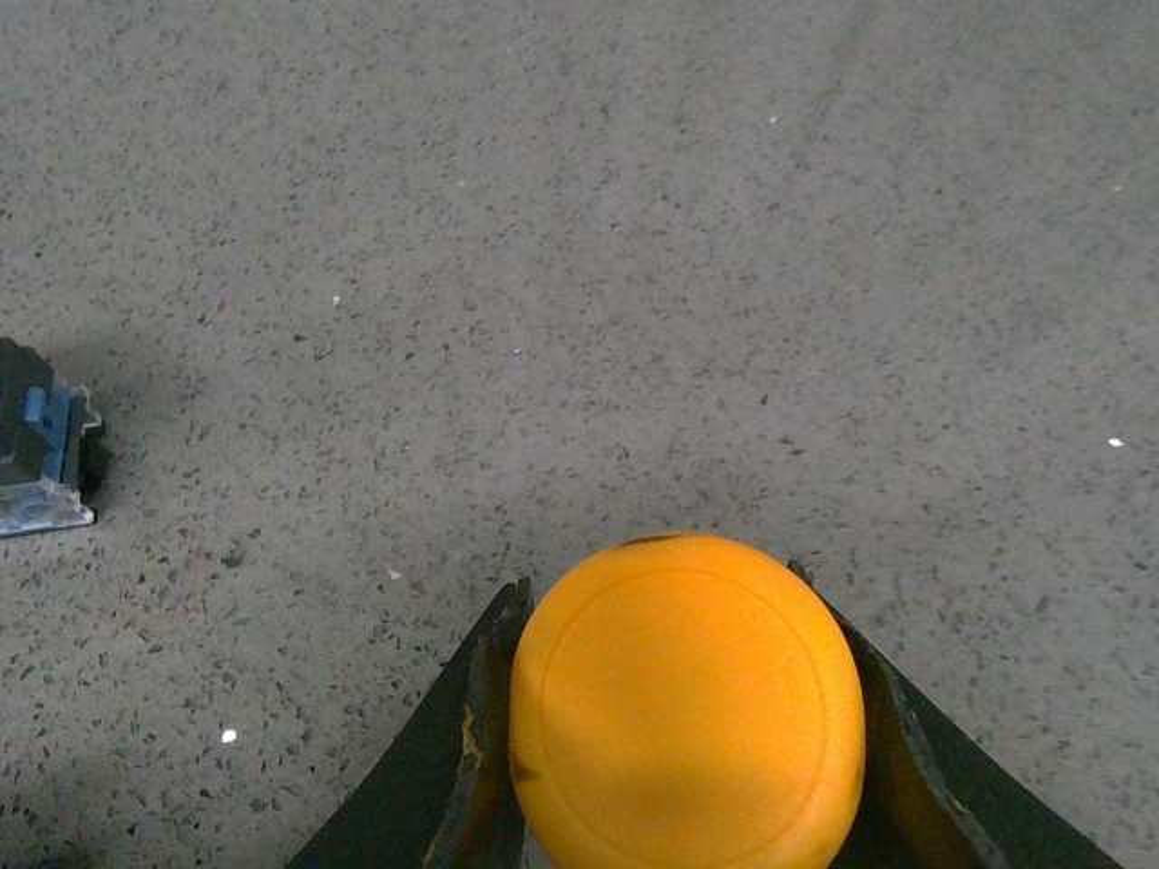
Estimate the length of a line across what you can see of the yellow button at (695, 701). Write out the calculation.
True size ≈ 3.6 cm
Edges: (511, 701), (862, 701)
Size in the image = 862 - 511 = 351 px
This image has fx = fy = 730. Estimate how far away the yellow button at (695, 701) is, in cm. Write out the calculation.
Depth = focal length · true size / size in the image = 730 · 3.6 / 351 = 7.5 cm
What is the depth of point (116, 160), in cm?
23.5
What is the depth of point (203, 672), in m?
0.159
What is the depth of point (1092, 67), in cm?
32.9
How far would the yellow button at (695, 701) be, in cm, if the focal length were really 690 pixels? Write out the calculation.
Depth = focal length · true size / size in the image = 690 · 3.6 / 351 = 7.1 cm
